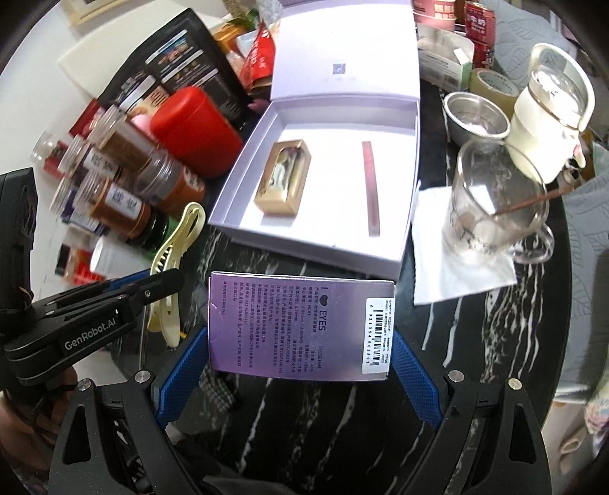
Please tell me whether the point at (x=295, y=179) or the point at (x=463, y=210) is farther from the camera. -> the point at (x=295, y=179)
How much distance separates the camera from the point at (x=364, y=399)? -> 8.0 inches
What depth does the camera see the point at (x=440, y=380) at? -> 2.6 inches
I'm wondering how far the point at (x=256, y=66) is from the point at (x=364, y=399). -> 19.8 inches
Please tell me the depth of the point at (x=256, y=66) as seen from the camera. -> 11.7 inches
